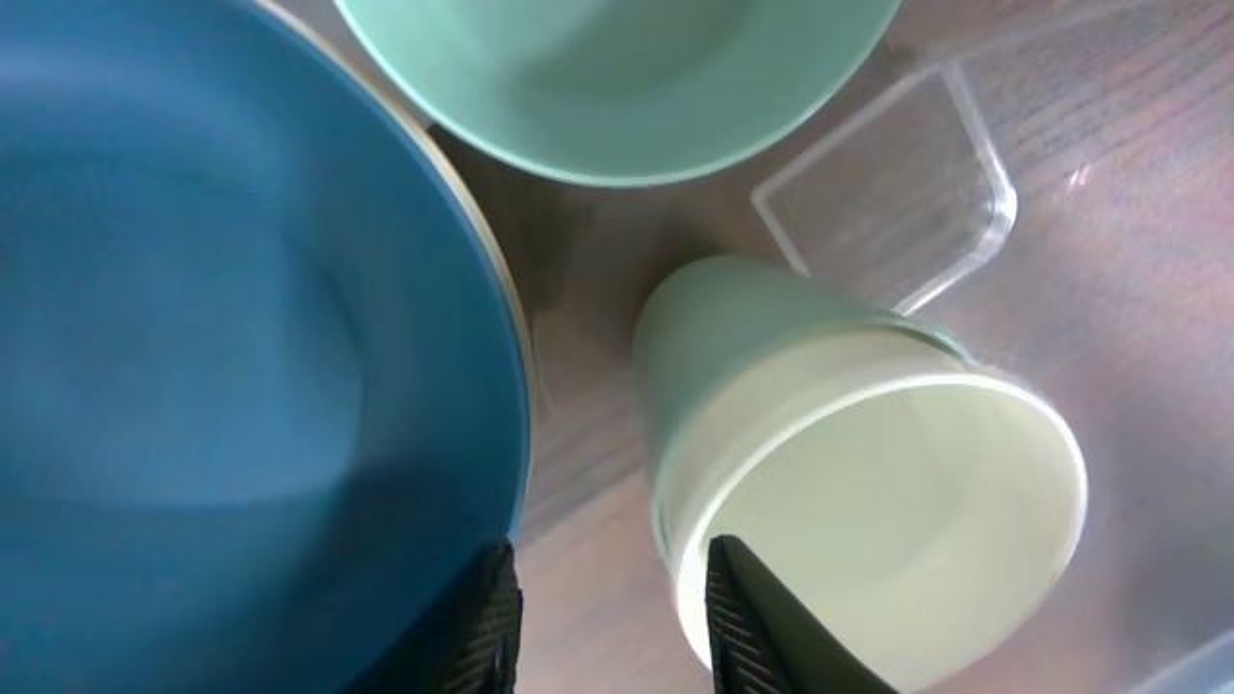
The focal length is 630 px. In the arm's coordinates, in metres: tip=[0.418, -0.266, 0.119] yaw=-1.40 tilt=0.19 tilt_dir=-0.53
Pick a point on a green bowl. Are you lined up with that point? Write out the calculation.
Green bowl: at (614, 93)
Spot straight below the gripper: (571, 337)
Error right in the image ~ 0.011 m
Error up in the image ~ 0.074 m
Image right, in the arm's axes = (cos(yaw), sin(yaw)) = (cos(-1.40), sin(-1.40)) = (0.170, -0.985)
Image up, in the arm's axes = (-sin(yaw), cos(yaw)) = (0.985, 0.170)
Move = error right * image right + error up * image up = 0.011 * (0.170, -0.985) + 0.074 * (0.985, 0.170) = (0.075, 0.002) m
Target = tip + move = (0.418, -0.266) + (0.075, 0.002) = (0.493, -0.264) m
Length of the move = sqrt(0.075**2 + 0.002**2) = 0.075 m
Lined up (within 0.02 m)? 0.075 >= 0.02, so no
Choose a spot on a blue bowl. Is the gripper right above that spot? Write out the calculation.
Blue bowl: at (267, 413)
Spot straight below the gripper: (571, 337)
Error right in the image ~ -0.090 m
Error up in the image ~ -0.013 m
Image right, in the arm's axes = (cos(yaw), sin(yaw)) = (cos(-1.40), sin(-1.40)) = (0.170, -0.985)
Image up, in the arm's axes = (-sin(yaw), cos(yaw)) = (0.985, 0.170)
Move = error right * image right + error up * image up = -0.090 * (0.170, -0.985) + (-0.013) * (0.985, 0.170) = (-0.028, 0.086) m
Target = tip + move = (0.418, -0.266) + (-0.028, 0.086) = (0.390, -0.180) m
Length of the move = sqrt((-0.028)**2 + 0.086**2) = 0.090 m
Lined up (within 0.02 m)? 0.090 >= 0.02, so no
